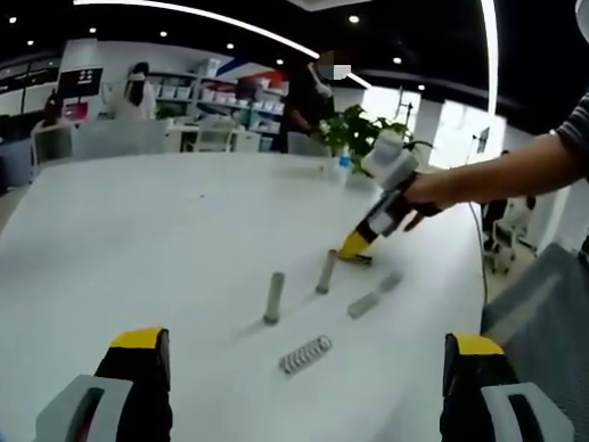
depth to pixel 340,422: 0.13 m
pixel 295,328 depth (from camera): 0.23 m
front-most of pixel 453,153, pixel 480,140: pixel 480,140
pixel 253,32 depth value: 3.90 m
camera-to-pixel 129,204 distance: 0.41 m
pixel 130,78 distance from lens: 1.67 m
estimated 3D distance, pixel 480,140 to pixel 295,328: 4.18 m
